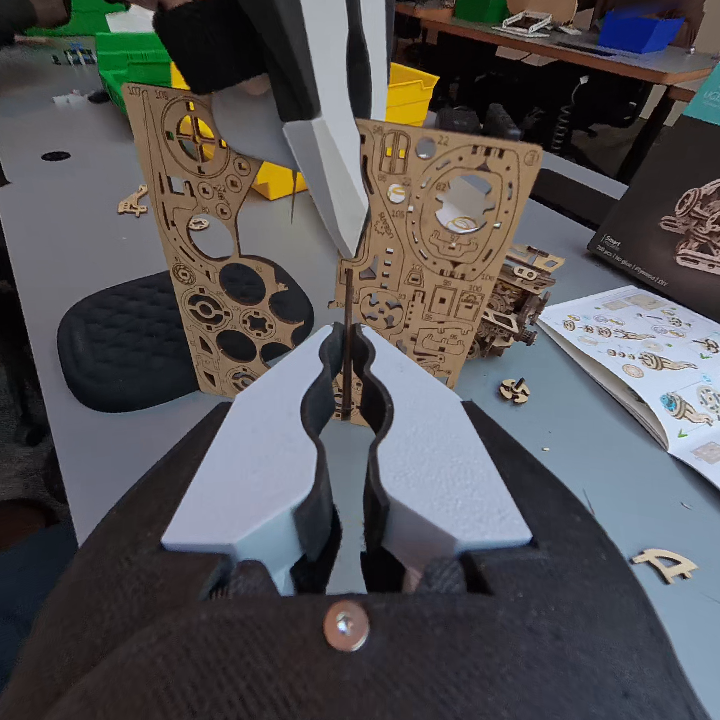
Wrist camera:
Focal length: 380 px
Which is the more faraway one, point column 394, row 488 or point column 67, row 249? point column 67, row 249
what depth is point column 511, row 226 at
[inches] 6.0
camera to point column 693, row 137 distance pls
[inches] 13.5
How far does the camera sit from point column 680, row 32 (inches)? 66.5
What's the distance from my viewpoint to point column 702, row 599 (inches)? 8.2
